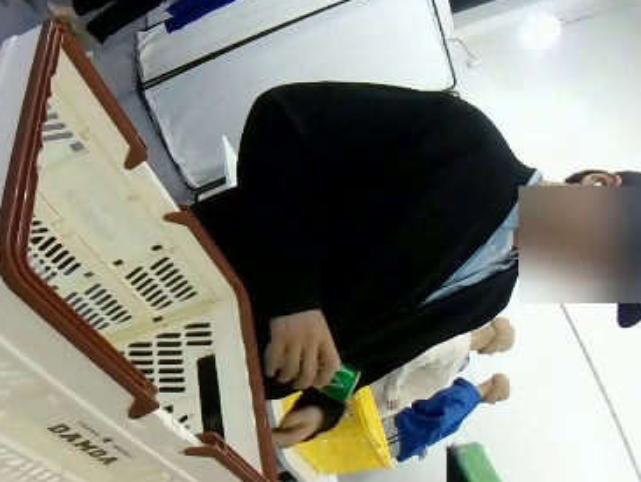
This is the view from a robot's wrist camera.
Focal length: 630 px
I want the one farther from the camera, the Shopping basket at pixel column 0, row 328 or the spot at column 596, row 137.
the spot at column 596, row 137
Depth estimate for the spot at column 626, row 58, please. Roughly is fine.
approximately 4.3 m
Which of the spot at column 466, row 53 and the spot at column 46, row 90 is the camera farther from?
the spot at column 466, row 53
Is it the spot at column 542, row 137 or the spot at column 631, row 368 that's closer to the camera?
the spot at column 631, row 368
